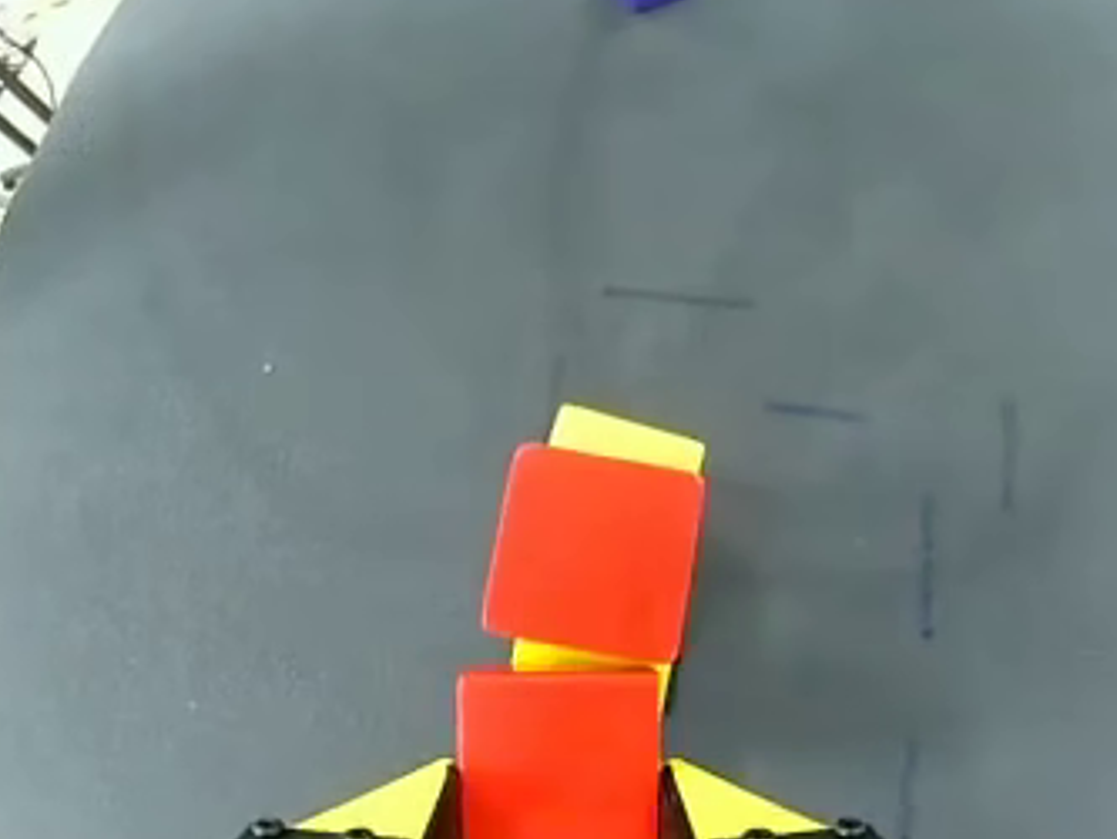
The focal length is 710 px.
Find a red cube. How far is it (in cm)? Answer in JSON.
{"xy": [555, 763], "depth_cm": 9.9}
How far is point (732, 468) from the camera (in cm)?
22.6
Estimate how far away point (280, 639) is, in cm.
22.8
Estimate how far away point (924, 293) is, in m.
0.229
